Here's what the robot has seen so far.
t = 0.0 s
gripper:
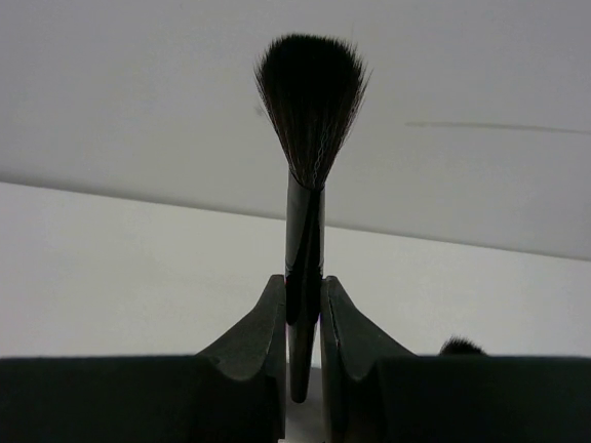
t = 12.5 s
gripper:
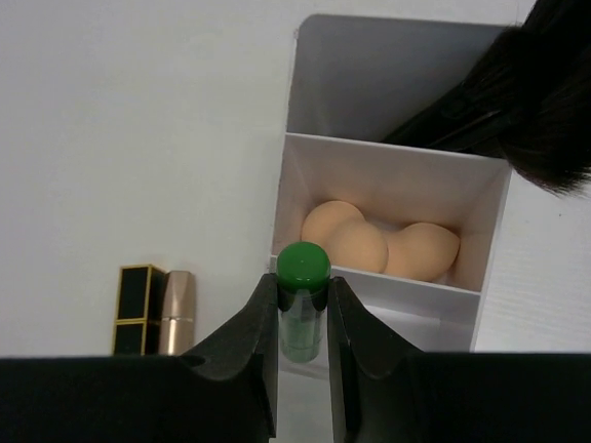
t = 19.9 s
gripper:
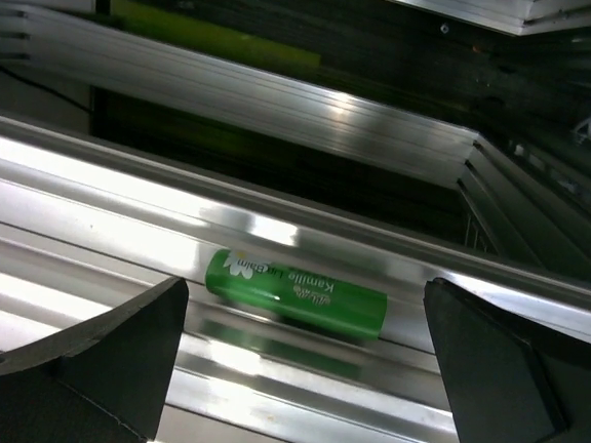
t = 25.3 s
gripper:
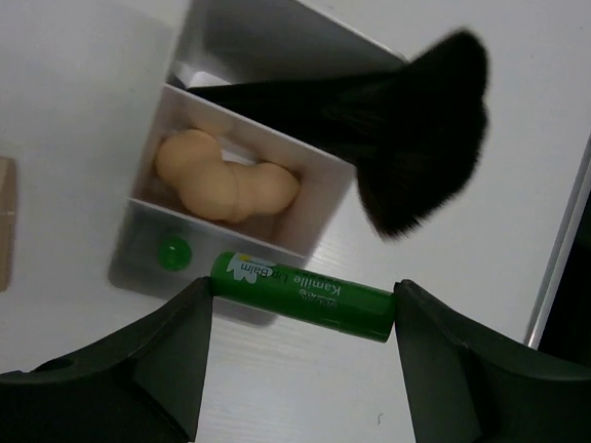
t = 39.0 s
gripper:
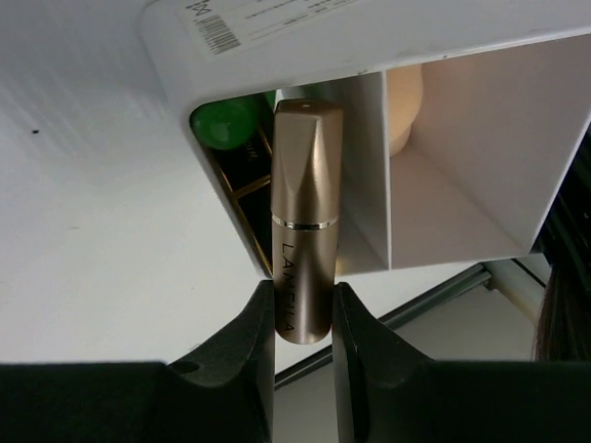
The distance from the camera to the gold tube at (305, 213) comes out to 4.5 inches.
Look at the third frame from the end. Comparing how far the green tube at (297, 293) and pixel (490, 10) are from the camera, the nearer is the green tube at (297, 293).
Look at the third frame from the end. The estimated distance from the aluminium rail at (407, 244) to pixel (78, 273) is 5.2 inches.
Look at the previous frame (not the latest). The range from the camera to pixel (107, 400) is 2.6 inches.
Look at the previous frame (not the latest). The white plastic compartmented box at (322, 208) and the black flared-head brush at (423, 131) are 3.0 inches apart.
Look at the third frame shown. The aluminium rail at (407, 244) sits 6.2 inches from the camera.
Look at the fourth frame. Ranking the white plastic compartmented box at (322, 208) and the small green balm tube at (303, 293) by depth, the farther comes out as the white plastic compartmented box.
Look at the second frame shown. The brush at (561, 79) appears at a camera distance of 4.7 inches.
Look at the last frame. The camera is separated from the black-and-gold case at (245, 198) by 5.5 inches.
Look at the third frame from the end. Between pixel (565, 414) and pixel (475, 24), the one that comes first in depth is pixel (565, 414).
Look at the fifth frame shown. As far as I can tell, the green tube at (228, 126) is 4.3 inches from the camera.
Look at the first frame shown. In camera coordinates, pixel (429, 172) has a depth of 14.6 inches.
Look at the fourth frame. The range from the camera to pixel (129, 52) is 10.4 inches.
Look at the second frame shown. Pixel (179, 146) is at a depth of 12.5 inches.
